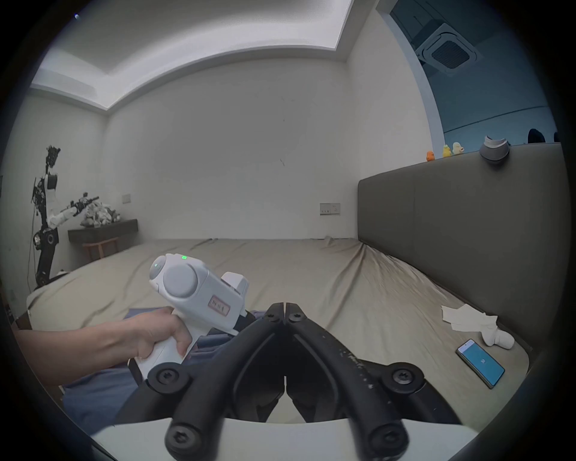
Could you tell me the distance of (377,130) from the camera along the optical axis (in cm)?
97.0

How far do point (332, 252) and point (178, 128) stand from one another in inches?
69.82

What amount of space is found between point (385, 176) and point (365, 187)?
0.30 metres

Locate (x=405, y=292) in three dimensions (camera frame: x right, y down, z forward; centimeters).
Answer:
(42.4, 22.1, 49.6)

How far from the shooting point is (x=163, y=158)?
1.28m

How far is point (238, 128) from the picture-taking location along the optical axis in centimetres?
126.0

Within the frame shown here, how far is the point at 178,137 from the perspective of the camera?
1250mm

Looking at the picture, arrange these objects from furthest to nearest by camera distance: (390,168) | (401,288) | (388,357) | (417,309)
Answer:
1. (390,168)
2. (401,288)
3. (417,309)
4. (388,357)

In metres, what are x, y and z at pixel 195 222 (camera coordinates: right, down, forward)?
(-0.834, -0.075, 1.392)

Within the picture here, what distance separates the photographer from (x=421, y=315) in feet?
1.17

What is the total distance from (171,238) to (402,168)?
6.254 feet

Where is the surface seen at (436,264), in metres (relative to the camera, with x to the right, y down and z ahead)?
(0.585, 0.132, 0.499)

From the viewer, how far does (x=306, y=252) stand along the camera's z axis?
103.4cm

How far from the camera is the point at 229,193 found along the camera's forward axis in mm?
1355

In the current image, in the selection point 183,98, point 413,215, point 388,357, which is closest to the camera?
point 388,357

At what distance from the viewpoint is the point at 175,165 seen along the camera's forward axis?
129.7 centimetres

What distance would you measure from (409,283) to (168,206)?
73.84 inches

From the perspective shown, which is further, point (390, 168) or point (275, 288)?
point (390, 168)

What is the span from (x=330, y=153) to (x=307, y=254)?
2.895 feet

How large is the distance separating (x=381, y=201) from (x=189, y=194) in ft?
5.02

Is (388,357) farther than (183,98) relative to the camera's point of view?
No

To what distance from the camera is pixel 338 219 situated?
1.40m
